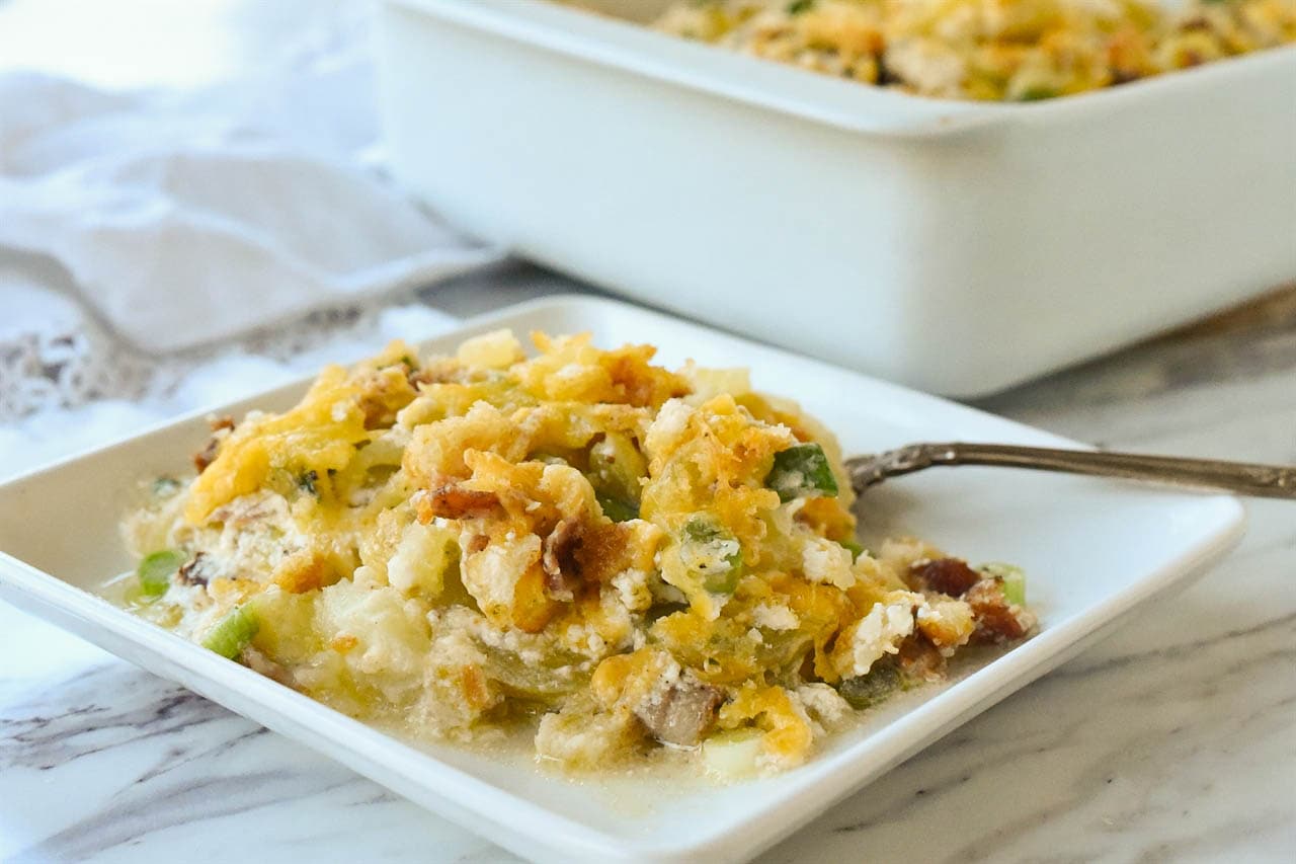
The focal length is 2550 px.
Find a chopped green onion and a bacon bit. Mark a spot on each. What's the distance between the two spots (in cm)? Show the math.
Chopped green onion: pixel (712, 555), depth ≈ 36.3 cm
Bacon bit: pixel (680, 711), depth ≈ 35.9 cm
Gap across the image ≈ 2.2 cm
Depth gap = 36.3 − 35.9 = 0.4 cm
Straight-line distance = √(gap across the image² + depth gap²) = √(2.2² + 0.4²) = 2.2 cm
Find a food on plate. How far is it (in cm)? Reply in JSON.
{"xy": [556, 558], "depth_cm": 36.6}
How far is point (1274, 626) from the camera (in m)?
0.413
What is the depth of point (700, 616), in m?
0.364
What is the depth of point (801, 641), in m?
0.371
